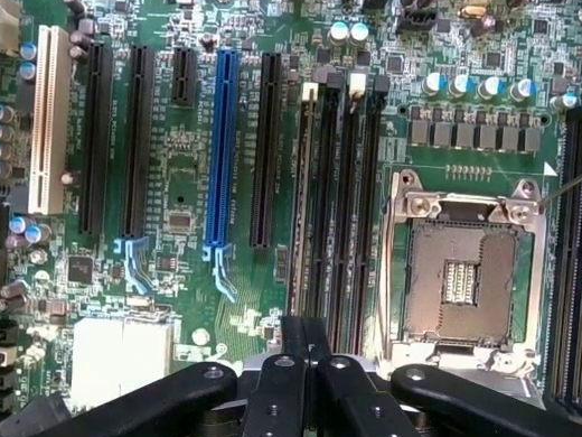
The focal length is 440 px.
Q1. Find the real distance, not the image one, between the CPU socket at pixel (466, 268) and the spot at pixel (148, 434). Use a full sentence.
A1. The distance from the CPU socket at pixel (466, 268) to the spot at pixel (148, 434) is 16.9 centimetres.

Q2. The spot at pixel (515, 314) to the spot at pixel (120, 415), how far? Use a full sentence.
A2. Between the spot at pixel (515, 314) and the spot at pixel (120, 415), the distance is 19.0 centimetres.

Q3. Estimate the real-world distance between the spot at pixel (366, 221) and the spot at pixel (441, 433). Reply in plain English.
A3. Straight-line distance, the spot at pixel (366, 221) to the spot at pixel (441, 433): 11.7 centimetres.

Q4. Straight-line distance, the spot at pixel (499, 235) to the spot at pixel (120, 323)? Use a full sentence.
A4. The distance from the spot at pixel (499, 235) to the spot at pixel (120, 323) is 18.5 centimetres.

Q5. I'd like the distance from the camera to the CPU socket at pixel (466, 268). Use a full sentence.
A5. Looking through the camera, the CPU socket at pixel (466, 268) is about 21.3 centimetres away.

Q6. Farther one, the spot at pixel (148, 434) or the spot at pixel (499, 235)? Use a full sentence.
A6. Of the spot at pixel (148, 434) and the spot at pixel (499, 235), the one sitting further away is the spot at pixel (499, 235).

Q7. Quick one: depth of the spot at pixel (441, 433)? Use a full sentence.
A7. From the viewpoint of this photo, the spot at pixel (441, 433) is 10.2 centimetres away.

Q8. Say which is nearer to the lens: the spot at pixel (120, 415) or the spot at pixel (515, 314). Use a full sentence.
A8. Between the spot at pixel (120, 415) and the spot at pixel (515, 314), the one closer to the camera is the spot at pixel (120, 415).

